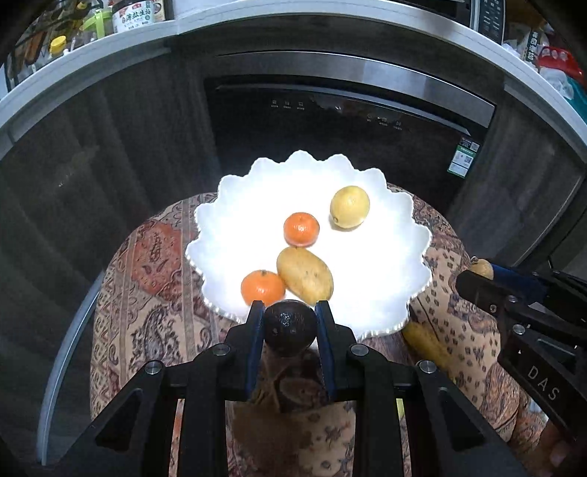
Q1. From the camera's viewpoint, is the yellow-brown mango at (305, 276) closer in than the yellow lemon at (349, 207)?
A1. yes

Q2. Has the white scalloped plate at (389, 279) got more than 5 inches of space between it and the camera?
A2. yes

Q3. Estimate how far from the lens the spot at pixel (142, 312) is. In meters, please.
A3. about 0.243 meters

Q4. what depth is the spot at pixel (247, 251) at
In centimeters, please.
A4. about 29.1 centimeters

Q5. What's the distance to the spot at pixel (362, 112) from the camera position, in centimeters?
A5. about 36.4 centimeters

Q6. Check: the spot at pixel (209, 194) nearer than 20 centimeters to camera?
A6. no

